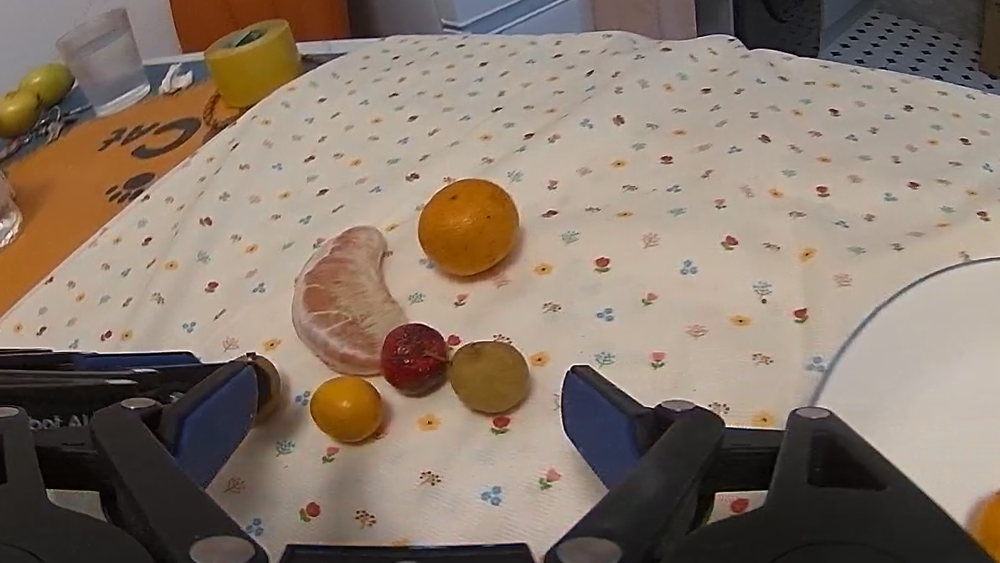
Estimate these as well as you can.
Which horizontal direction in the frame leads the flowered cloth near (717, 201) to the red fruit near (414, 356)? left
In the picture, would the flowered cloth near (717, 201) be moved right or left to get to the small orange near (471, 219)? left
For the red fruit near (414, 356) to reach the location of the yellow tape roll near (252, 61), what distances along the camera's left/right, up/down and forward/back are needed? [millimeters] left 132 millimeters / up 183 millimeters / forward 275 millimeters
The yellow tape roll near (252, 61) is the goal; which way does the small orange near (471, 219) move relative to the camera: farther or closer? farther
In terms of distance from the camera, is the peeled pomelo segment near (345, 311) closer or farther than the yellow tape roll near (252, 61)? closer
